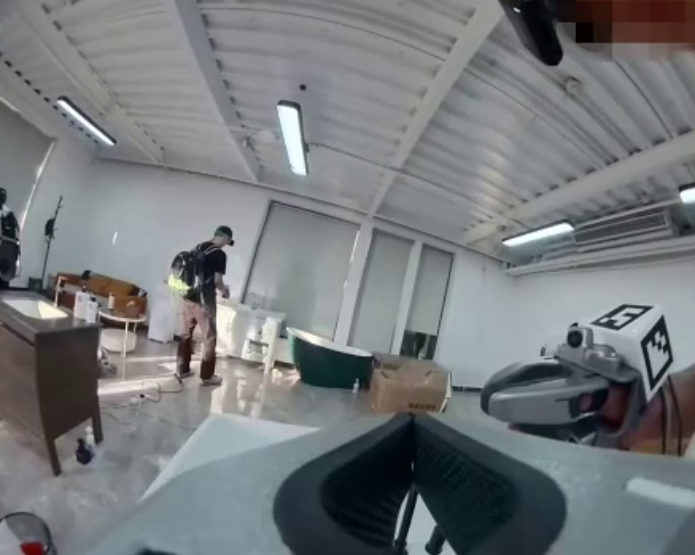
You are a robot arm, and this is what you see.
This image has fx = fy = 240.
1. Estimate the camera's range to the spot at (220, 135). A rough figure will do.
Approximately 302 centimetres.
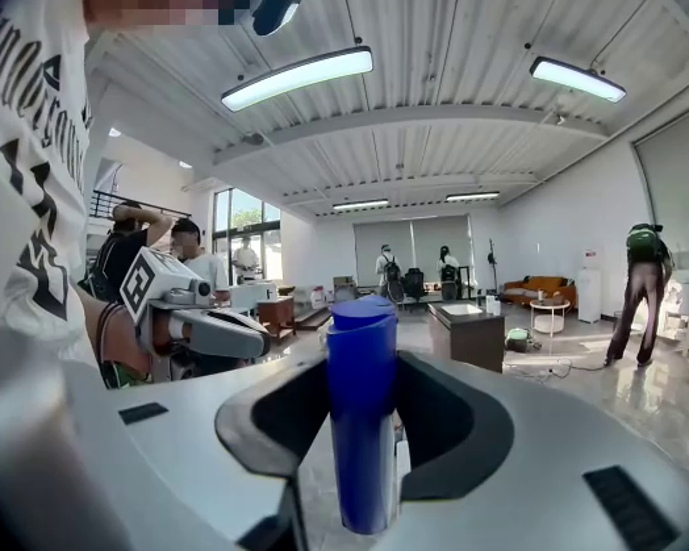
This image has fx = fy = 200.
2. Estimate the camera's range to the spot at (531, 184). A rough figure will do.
Approximately 302 centimetres.
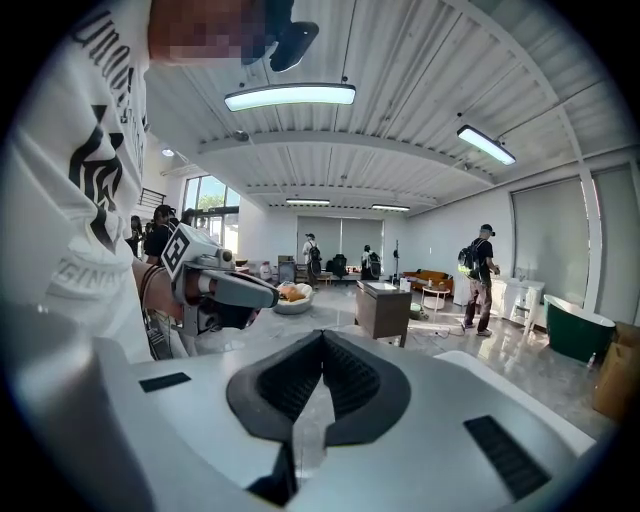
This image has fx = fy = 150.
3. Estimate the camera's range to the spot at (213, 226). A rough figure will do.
Approximately 571 centimetres.
